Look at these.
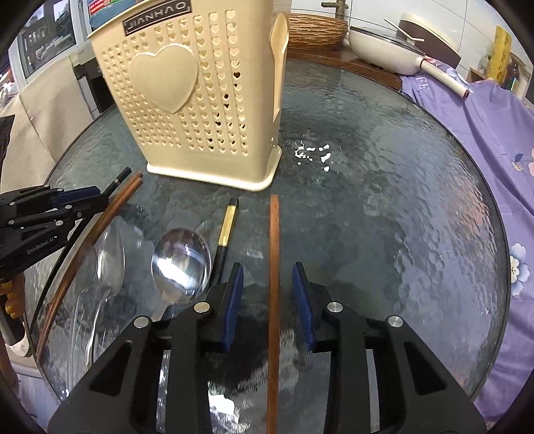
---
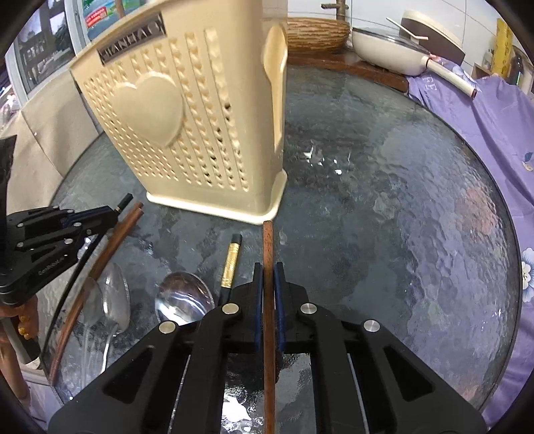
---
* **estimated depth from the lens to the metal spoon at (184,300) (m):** 0.108
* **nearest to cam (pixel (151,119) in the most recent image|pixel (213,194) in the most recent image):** pixel (151,119) in the most recent image
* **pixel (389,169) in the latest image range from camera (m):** 0.193
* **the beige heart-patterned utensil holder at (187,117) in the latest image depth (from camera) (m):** 0.092
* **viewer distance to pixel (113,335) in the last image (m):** 0.109
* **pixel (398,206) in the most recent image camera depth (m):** 0.164
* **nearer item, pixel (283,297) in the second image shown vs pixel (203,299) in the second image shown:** pixel (283,297) in the second image shown
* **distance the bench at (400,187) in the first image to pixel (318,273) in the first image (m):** 0.130
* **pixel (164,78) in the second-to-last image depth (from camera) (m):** 0.096
